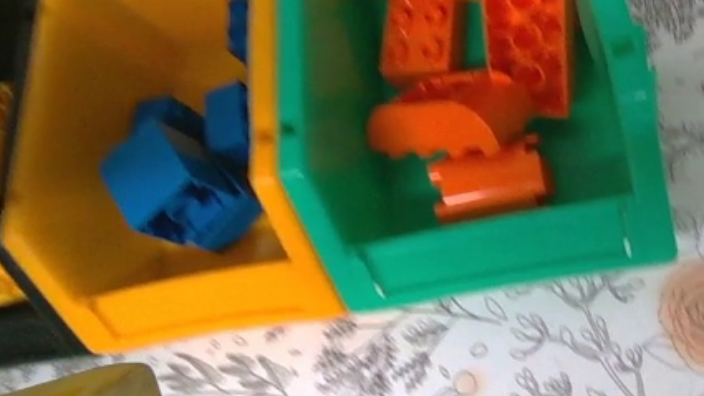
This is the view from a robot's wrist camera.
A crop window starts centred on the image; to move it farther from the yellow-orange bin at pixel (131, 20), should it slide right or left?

right

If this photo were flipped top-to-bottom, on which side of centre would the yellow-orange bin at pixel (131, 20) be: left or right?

left

